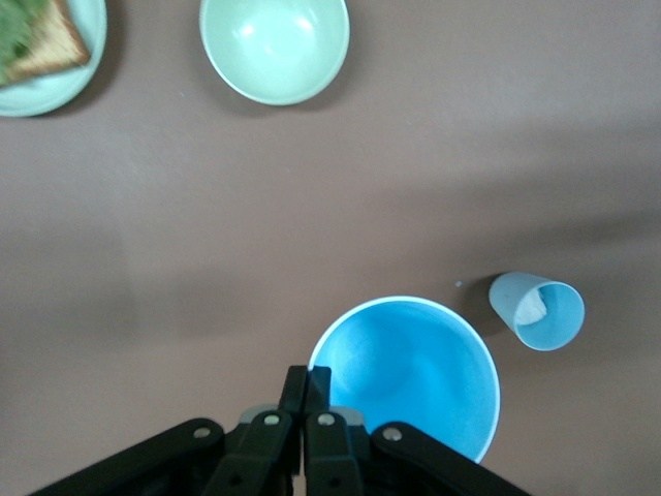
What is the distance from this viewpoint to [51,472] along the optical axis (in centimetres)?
50.5

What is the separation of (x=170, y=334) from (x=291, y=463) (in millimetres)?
402

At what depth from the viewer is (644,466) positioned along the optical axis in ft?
1.856

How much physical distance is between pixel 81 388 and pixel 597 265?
65.5 centimetres

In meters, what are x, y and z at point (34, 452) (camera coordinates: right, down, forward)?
(-0.374, 0.250, 0.498)

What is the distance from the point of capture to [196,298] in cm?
47.1

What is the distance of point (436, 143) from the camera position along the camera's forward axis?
17.75 inches

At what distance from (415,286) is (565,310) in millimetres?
164

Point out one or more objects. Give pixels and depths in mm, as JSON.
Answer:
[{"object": "pale cup", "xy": [536, 311], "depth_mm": 457}]

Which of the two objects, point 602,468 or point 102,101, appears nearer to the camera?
point 102,101

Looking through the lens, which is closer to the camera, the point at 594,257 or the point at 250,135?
the point at 250,135

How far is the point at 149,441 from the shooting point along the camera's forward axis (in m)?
0.105

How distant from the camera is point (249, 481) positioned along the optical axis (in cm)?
8.5

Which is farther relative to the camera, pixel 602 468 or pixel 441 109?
pixel 602 468

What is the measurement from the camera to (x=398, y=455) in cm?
10.2

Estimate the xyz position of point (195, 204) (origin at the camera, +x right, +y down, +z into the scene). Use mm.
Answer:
(-155, -54, 448)

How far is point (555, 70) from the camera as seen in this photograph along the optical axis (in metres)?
0.444

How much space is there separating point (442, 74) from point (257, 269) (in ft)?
0.984
